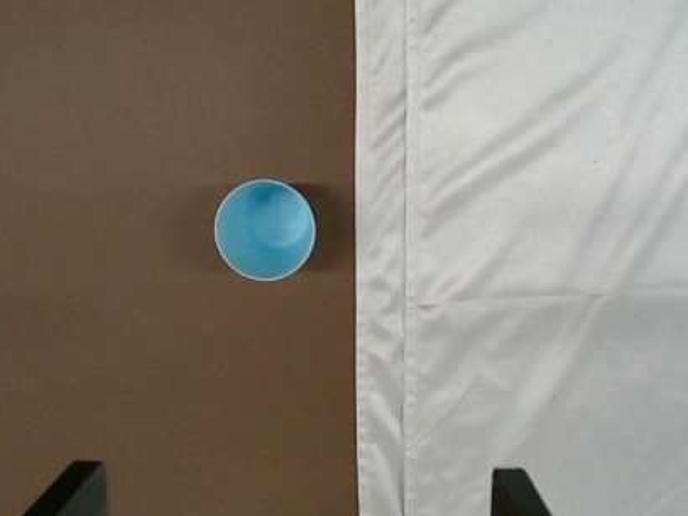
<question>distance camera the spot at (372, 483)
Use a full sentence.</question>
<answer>Measured from the camera, the spot at (372, 483) is 61.1 cm away.</answer>
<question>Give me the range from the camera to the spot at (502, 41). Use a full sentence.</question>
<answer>The distance between the lens and the spot at (502, 41) is 53.7 cm.</answer>
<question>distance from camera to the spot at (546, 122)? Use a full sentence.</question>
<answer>In this image, the depth of the spot at (546, 122) is roughly 54.7 cm.</answer>
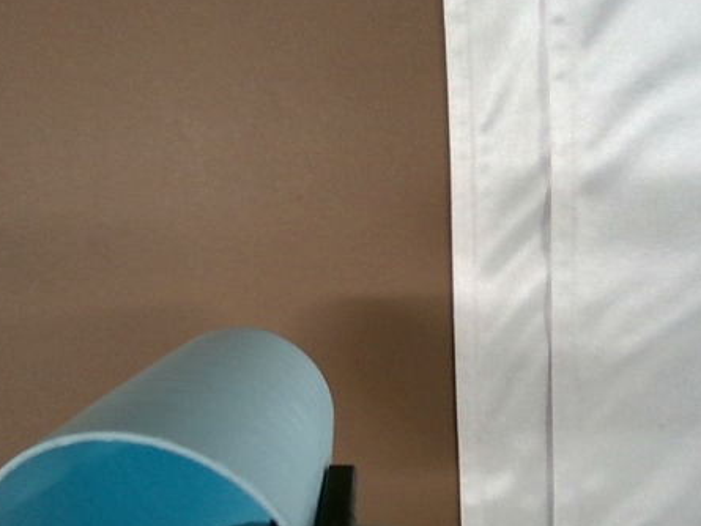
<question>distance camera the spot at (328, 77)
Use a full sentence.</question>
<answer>Measured from the camera, the spot at (328, 77) is 27.2 cm away.</answer>
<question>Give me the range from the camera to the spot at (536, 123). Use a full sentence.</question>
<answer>The distance between the lens and the spot at (536, 123) is 26.4 cm.</answer>
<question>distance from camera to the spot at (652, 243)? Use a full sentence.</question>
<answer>In this image, the depth of the spot at (652, 243) is roughly 26.4 cm.</answer>
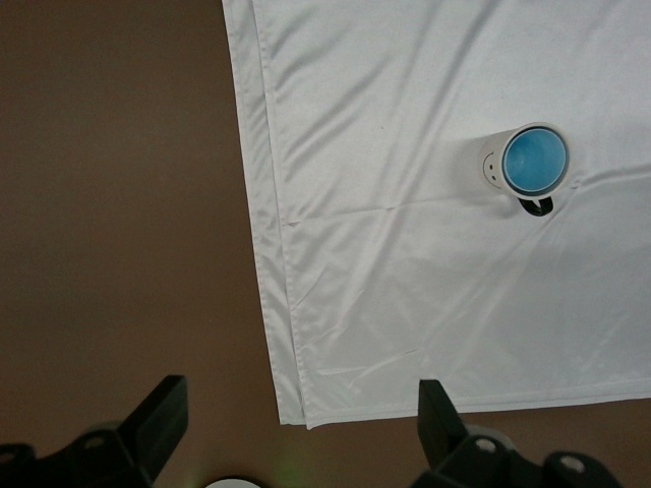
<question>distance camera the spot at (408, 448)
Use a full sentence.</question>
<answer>Measured from the camera, the spot at (408, 448) is 66.6 cm away.</answer>
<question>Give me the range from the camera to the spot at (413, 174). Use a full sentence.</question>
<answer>The distance between the lens and the spot at (413, 174) is 57.2 cm.</answer>
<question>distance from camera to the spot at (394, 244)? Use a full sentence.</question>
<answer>In this image, the depth of the spot at (394, 244) is roughly 59.2 cm.</answer>
